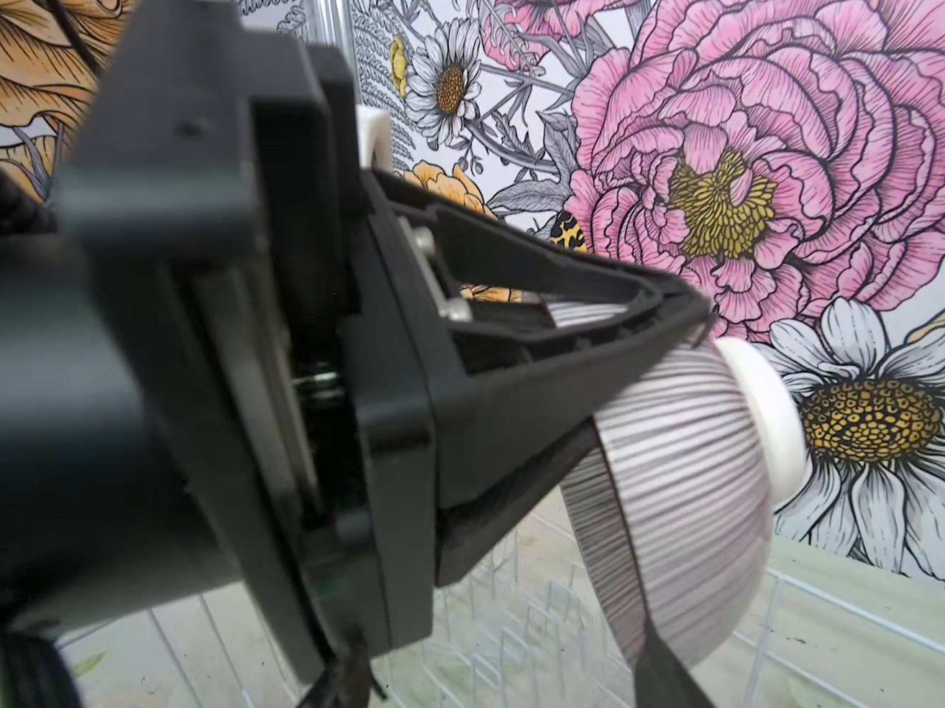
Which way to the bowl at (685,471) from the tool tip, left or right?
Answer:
right
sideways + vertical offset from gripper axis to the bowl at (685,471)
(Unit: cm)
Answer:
right: 3.9 centimetres / up: 2.9 centimetres
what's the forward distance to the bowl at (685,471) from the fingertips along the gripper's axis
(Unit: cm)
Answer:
2.0 centimetres
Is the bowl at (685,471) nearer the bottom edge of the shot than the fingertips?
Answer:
no
